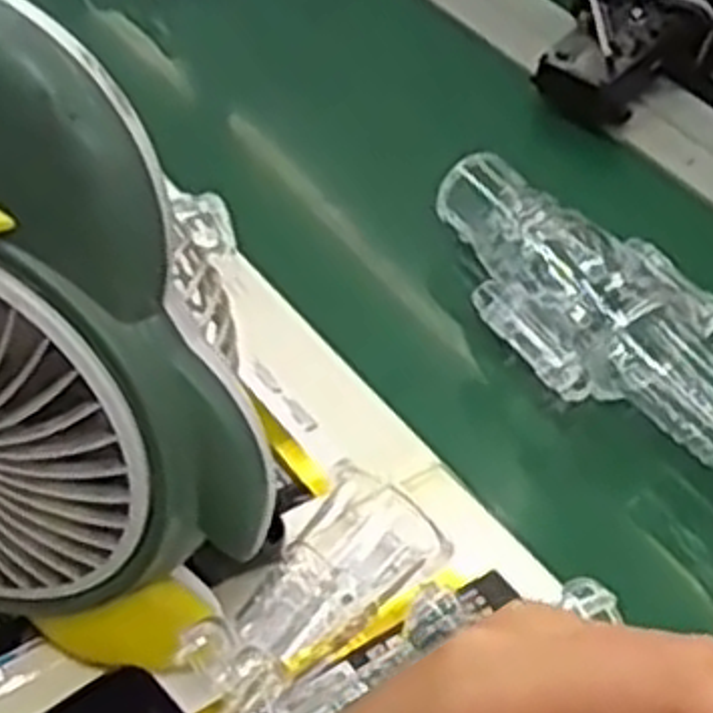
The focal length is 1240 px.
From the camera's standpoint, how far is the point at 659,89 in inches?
37.10

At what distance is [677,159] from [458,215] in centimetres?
20.2

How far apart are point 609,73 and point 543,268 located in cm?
22.9

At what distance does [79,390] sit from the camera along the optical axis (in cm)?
47.2

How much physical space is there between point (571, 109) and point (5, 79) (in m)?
0.573

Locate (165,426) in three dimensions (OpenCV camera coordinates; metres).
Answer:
(-0.074, 0.028, 0.482)

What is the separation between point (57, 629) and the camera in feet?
1.819

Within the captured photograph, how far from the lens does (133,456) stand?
1.591 ft

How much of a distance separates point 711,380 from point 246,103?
628mm

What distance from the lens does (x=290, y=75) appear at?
115.5cm

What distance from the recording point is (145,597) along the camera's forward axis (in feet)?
1.793

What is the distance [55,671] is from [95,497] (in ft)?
0.389

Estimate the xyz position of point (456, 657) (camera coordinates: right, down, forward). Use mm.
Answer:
(19, 56, 224)

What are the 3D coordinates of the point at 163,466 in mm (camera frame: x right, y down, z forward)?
(-77, 44, 492)

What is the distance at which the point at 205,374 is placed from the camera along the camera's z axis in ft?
1.578

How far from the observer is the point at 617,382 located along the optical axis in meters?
0.703

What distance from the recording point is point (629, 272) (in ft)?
2.293

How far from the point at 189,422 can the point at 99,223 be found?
0.086 meters
